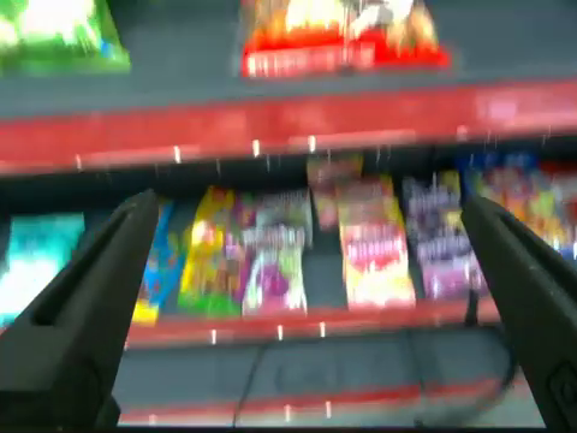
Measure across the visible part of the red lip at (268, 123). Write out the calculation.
Actual size ≈ 4.2 cm
Edge pixels: (267, 101), (271, 152)
Apparent size = √((271 − 267)² + (152 − 101)²) = 51 px
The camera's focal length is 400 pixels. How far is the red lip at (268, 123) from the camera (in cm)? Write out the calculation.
Distance from the camera = focal length × actual size ÷ apparent size = 400 × 4.2 ÷ 51 = 32.9 cm
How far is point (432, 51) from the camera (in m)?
0.331
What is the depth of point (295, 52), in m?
0.330
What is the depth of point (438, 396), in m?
0.971
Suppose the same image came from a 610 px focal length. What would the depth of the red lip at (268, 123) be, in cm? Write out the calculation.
Distance from the camera = focal length × actual size ÷ apparent size = 610 × 4.2 ÷ 51 = 50.2 cm
